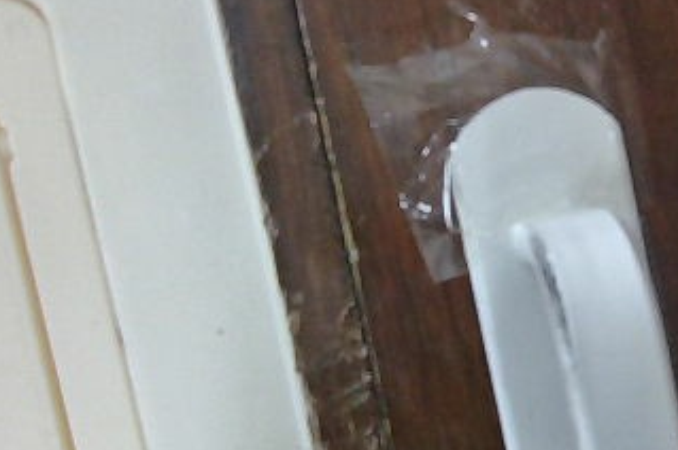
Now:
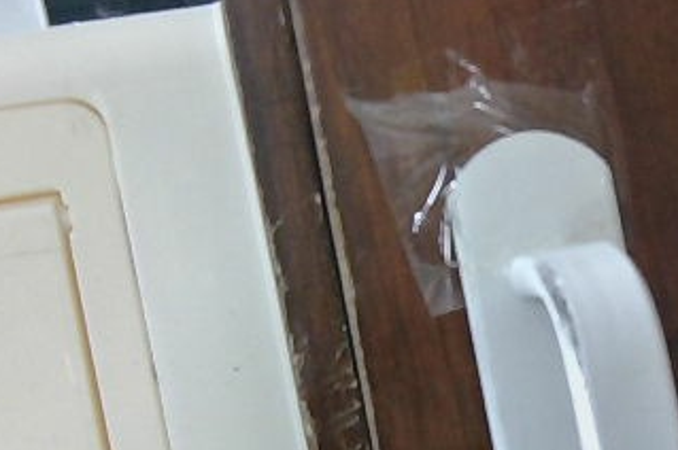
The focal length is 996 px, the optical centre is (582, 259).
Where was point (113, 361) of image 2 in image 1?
[69, 323]
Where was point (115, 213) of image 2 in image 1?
[65, 138]
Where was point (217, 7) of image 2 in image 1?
out of view
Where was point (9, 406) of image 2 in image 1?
out of view
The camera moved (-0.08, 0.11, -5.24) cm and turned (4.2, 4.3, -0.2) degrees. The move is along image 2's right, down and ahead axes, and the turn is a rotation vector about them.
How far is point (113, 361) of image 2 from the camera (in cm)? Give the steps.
In image 1: (69, 323)
Lens distortion: small
Without the rotation = (69, 323) rotated by (-4.2, -4.3, 0.2) degrees = (-34, 399)
Disparity in x = -34 - 113 = -147 px
Pixels from centre = -34 - 582 = -616 px
Depth = (focal length * move right - pixels from centre * move ahead) / disparity = (996 * (-0.08) - (-616) * (-5.24)) / (-147) = (-79.68 - 3227.84) / (-147) = -3307.52 / (-147) = 22.5 cm
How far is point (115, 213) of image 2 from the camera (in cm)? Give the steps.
In image 1: (65, 138)
Lens distortion: small
Without the rotation = (65, 138) rotated by (-4.2, -4.3, 0.2) degrees = (-30, 206)
Disparity in x = -30 - 115 = -145 px
Pixels from centre = -30 - 582 = -612 px
Depth = (focal length * move right - pixels from centre * move ahead) / disparity = (996 * (-0.08) - (-612) * (-5.24)) / (-145) = (-79.68 - 3206.88) / (-145) = -3286.56 / (-145) = 22.7 cm
